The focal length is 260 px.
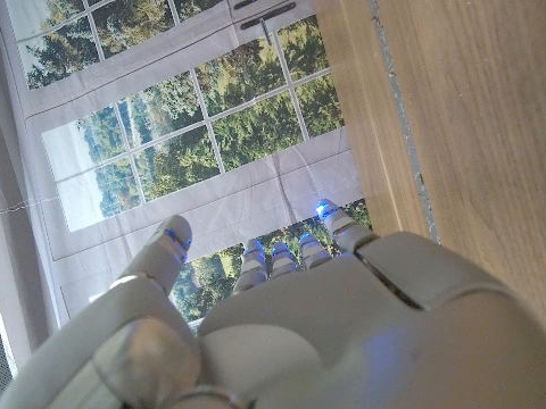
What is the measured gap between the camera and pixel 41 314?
23.48 inches

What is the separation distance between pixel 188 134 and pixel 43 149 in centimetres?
35.7

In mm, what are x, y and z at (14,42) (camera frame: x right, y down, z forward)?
(-624, -359, 627)

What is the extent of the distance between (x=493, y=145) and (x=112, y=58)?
0.730 m

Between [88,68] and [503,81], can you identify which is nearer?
[503,81]

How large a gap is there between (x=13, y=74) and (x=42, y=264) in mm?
426

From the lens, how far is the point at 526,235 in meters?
0.161

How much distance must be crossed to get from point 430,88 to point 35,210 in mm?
804

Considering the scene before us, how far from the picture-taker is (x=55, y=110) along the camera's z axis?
611 millimetres

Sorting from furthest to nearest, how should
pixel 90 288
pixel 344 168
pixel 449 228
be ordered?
pixel 90 288, pixel 344 168, pixel 449 228

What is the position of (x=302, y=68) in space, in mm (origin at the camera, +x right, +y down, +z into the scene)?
(62, -266, 550)

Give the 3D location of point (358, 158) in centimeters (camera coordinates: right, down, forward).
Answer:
(16.7, -8.2, 49.5)

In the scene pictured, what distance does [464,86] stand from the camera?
0.595 feet

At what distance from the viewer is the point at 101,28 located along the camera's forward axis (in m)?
0.606

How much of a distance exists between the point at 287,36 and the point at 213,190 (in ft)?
1.124

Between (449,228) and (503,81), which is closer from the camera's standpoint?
(503,81)

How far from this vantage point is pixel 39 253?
0.603m

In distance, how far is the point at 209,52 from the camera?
1.879 feet

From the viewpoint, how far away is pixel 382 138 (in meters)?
0.354

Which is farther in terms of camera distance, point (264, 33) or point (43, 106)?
point (43, 106)

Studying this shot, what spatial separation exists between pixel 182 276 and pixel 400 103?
1.682 feet

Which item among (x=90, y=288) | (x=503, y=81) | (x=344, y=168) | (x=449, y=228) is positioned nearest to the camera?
(x=503, y=81)

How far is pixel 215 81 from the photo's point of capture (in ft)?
1.874
